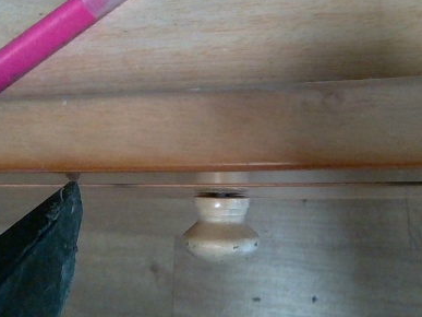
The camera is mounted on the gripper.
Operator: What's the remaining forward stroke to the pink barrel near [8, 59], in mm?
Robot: 111 millimetres or so.
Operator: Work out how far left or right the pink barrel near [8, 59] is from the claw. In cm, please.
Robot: Something like 10.7 centimetres to the left.
